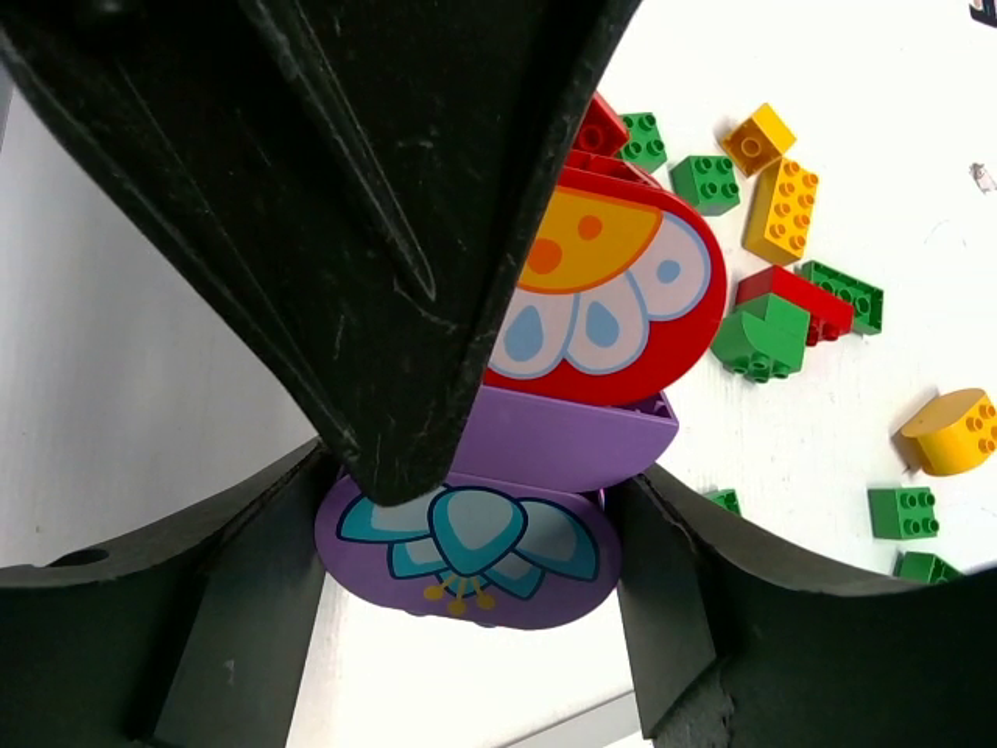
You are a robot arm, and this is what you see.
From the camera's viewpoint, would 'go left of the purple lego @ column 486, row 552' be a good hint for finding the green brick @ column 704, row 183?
no
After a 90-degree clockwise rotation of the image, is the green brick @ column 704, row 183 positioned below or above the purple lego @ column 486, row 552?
below
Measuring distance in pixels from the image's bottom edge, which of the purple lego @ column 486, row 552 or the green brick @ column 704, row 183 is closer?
the purple lego
